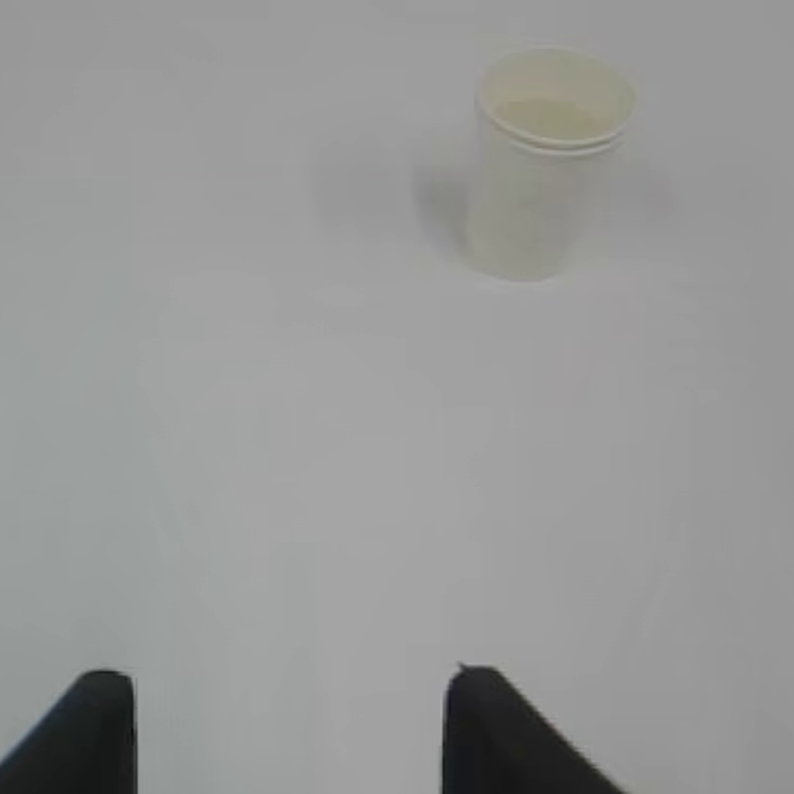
the paper cup at (555, 111) aperture needed: 5.5 cm
the paper cup at (555, 111) depth: 48.5 cm
